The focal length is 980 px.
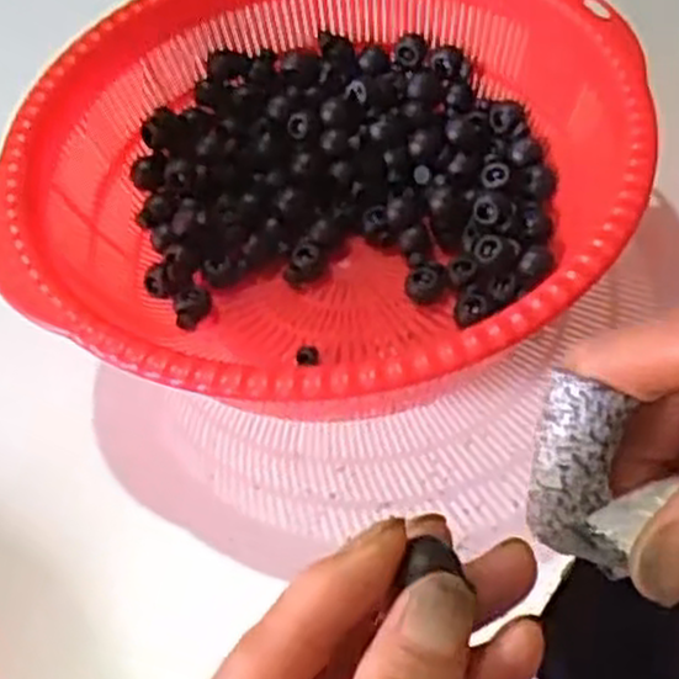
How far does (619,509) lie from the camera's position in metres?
0.236

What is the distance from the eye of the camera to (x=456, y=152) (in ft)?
1.378

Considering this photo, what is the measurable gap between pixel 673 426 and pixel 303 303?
0.203 metres

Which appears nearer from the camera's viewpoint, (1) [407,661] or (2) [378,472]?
(1) [407,661]

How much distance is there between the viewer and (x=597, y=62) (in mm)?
376

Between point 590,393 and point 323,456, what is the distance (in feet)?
0.544

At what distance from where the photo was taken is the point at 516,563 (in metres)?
0.218

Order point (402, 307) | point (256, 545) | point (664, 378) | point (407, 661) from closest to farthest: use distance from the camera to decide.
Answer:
point (407, 661) → point (664, 378) → point (256, 545) → point (402, 307)

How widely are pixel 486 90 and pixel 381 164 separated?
0.060m

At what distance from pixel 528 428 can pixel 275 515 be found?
0.331 ft

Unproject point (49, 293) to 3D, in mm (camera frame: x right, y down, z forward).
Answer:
(-97, -16, 335)

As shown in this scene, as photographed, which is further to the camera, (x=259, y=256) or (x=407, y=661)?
(x=259, y=256)

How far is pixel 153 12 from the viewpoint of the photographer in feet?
1.382

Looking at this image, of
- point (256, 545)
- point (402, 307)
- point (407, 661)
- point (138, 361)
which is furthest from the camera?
point (402, 307)

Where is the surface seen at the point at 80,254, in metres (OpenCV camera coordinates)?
(-0.099, -0.033, 0.381)

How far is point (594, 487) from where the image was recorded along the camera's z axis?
0.235 meters

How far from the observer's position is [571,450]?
23.3 cm

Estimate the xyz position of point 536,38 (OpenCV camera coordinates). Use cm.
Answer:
(8.3, -12.7, 40.5)

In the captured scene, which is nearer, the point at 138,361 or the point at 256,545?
the point at 138,361

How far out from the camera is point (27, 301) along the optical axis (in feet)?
1.071

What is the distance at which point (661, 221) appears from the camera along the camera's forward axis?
1.402 feet

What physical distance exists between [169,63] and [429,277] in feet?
0.487

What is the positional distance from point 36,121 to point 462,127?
0.176m
